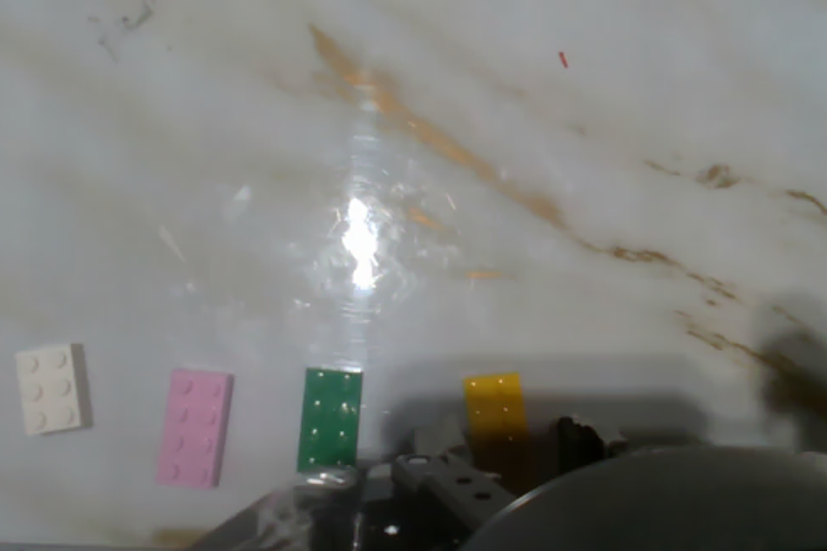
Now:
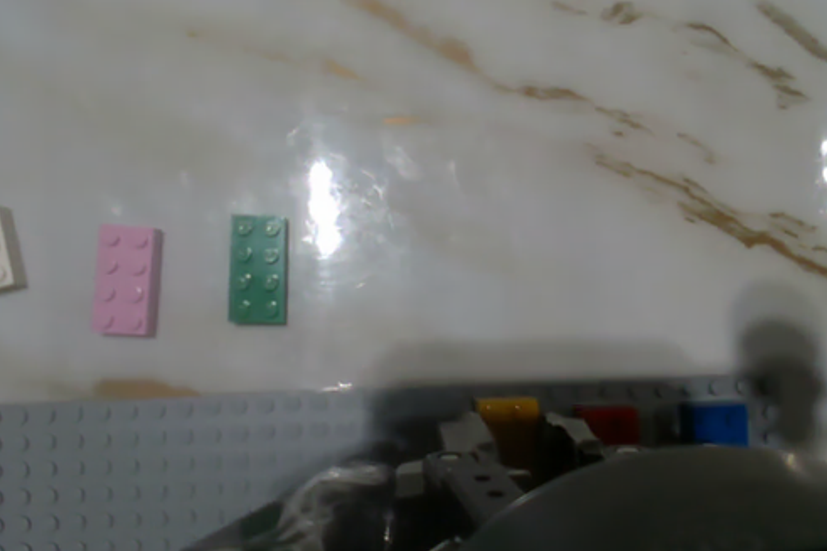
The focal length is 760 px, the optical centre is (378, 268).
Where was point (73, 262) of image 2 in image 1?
[140, 402]
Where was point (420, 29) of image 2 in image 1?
[507, 182]
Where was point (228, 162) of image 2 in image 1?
[303, 308]
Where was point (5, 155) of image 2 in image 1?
[80, 289]
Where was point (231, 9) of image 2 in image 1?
[316, 152]
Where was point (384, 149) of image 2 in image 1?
[464, 303]
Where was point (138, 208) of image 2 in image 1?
[210, 350]
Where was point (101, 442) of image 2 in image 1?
out of view
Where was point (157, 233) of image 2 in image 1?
[229, 378]
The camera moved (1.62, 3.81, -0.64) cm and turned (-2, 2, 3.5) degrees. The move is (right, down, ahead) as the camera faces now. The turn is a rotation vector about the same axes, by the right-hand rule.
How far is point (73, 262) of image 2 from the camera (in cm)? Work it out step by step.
In image 1: (140, 402)
Lens distortion: small
Without the rotation = (140, 402) rotated by (2, -2, -3.5) degrees = (120, 391)
Shift in y = 391 - 262 = 129 px
Pixels from centre = 391 - 268 = 123 px
Depth = (focal length * move down - pixels from centre * move ahead) / shift = (760 * 3.81 - 123 * (-0.64)) / 129 = (2895.6 - (-78.72)) / 129 = 2974.32 / 129 = 23.1 cm
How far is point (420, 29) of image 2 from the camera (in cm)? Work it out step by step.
In image 1: (507, 182)
Lens distortion: small
Without the rotation = (507, 182) rotated by (2, -2, -3.5) degrees = (474, 149)
Shift in y = 149 - 29 = 120 px
Pixels from centre = 149 - 268 = -119 px
Depth = (focal length * move down - pixels from centre * move ahead) / shift = (760 * 3.81 - (-119) * (-0.64)) / 120 = (2895.6 - 76.16) / 120 = 2819.44 / 120 = 23.5 cm
